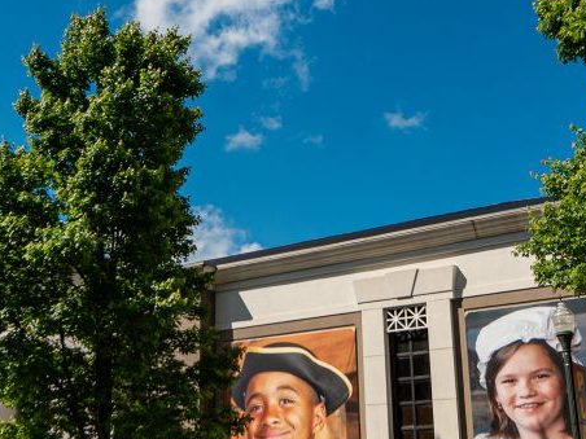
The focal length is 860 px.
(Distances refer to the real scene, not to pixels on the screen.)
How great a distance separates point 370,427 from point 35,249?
10.5 metres

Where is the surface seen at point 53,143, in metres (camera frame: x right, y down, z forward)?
(-5.06, -1.61, 17.91)

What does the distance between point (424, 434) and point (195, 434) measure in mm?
7229

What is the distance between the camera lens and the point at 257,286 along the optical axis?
83.5 ft

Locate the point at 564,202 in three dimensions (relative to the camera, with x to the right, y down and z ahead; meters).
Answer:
(4.72, -0.28, 15.31)

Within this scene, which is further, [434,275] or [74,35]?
[434,275]

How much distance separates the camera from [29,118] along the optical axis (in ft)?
59.2

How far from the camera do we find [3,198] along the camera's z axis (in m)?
17.4

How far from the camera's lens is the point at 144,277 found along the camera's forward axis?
659 inches

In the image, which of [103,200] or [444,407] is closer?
[103,200]

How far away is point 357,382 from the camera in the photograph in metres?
23.0

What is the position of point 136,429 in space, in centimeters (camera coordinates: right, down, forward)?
(-311, 417, 1676)

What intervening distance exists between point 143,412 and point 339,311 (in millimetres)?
8599

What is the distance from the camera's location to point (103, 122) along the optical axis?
56.5 ft

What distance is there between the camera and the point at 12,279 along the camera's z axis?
16.6 metres

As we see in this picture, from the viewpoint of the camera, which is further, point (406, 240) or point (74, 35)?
point (406, 240)

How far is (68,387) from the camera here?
17.1 meters

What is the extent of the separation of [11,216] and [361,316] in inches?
415

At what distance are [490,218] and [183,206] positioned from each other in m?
8.06

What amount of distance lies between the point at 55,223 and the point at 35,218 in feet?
1.43

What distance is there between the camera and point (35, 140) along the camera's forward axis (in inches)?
705
